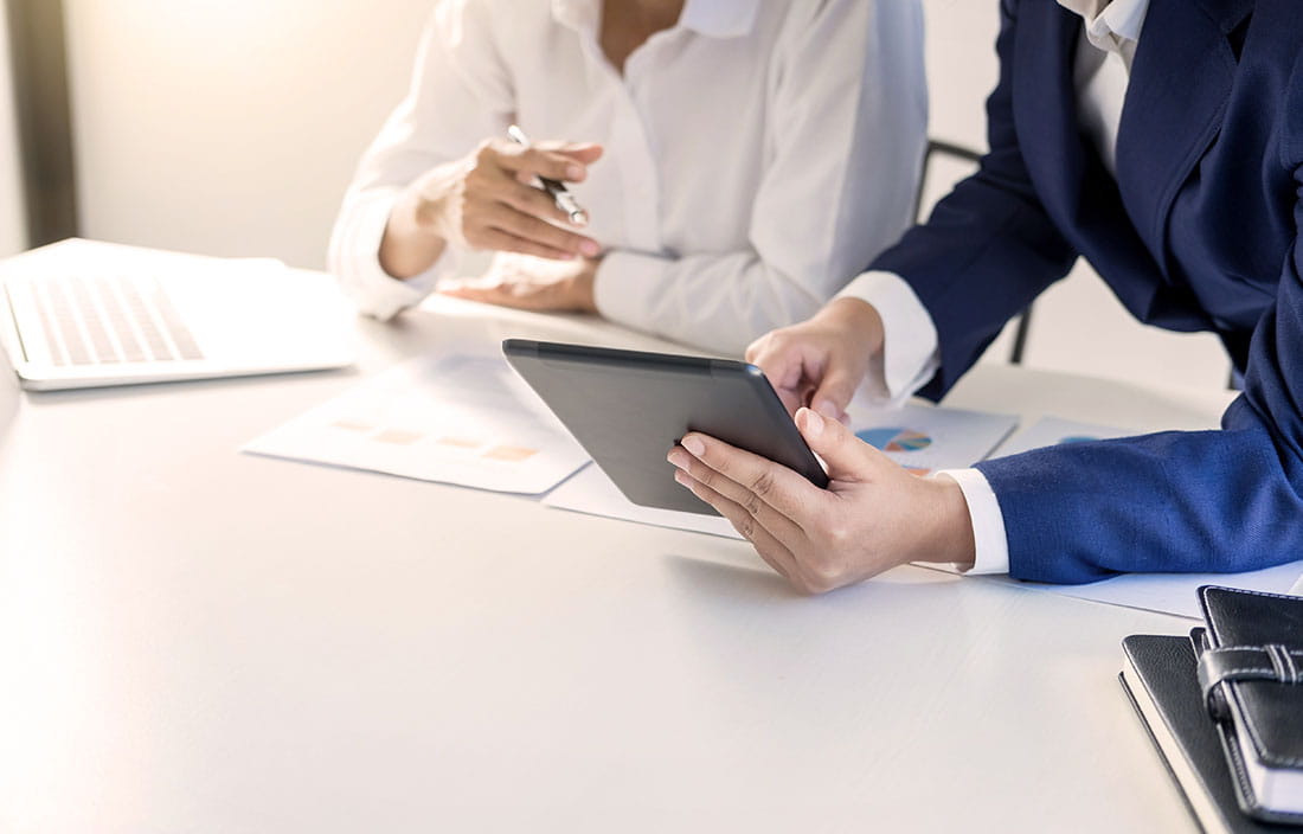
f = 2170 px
Q: The tablet at (659, 412) or the paper with bar chart at (437, 428), which one's closer?
A. the paper with bar chart B. the tablet
A: B
Q: If I drew a straight line from the laptop keyboard at (108, 321) to the pen at (552, 185), how long would it be?
A. 0.67 m B. 0.41 m
A: B
Q: Give the depth of the laptop keyboard at (108, 321) relative to the camera.
A. 0.67 m B. 0.40 m C. 1.13 m D. 1.91 m
A: D
